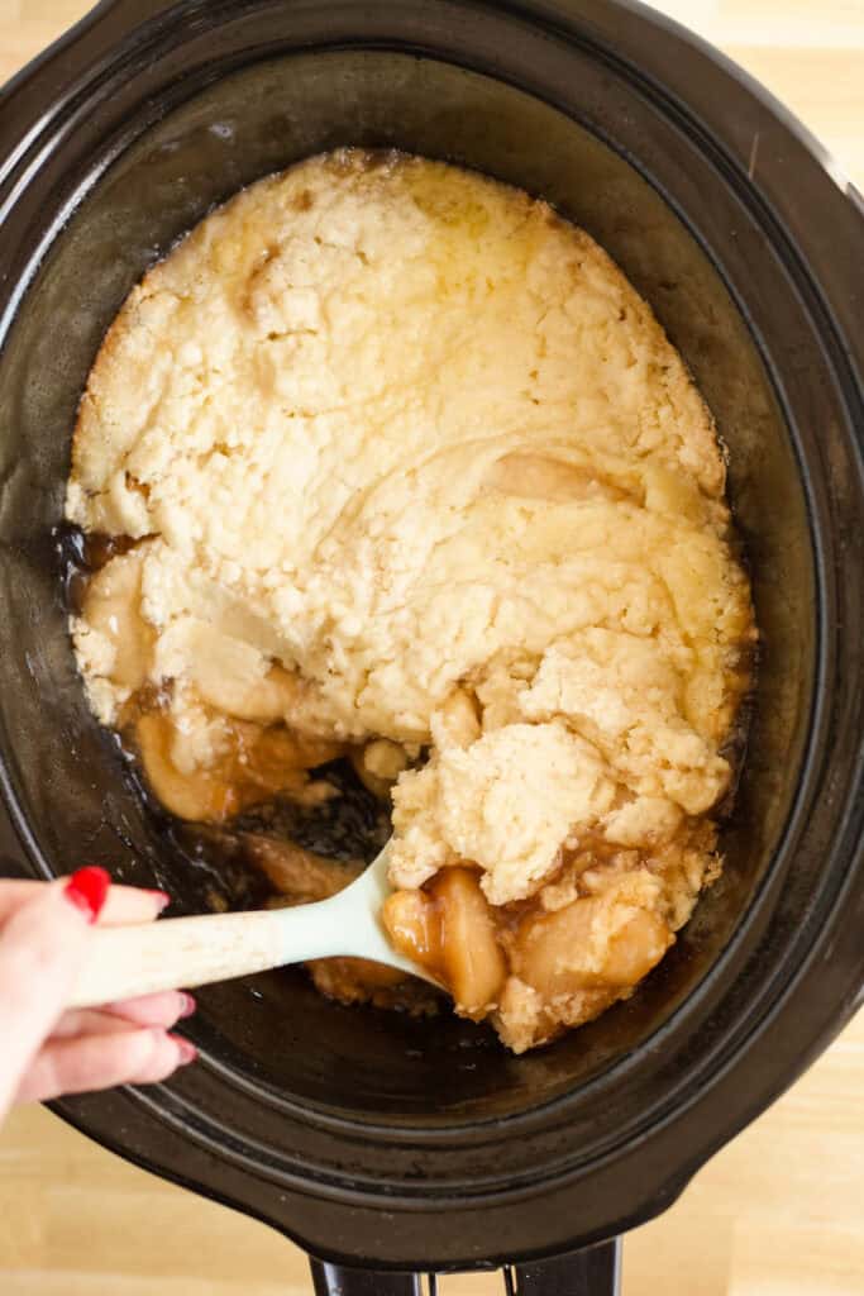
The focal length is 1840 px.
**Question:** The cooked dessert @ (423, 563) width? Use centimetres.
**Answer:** 19.4 cm

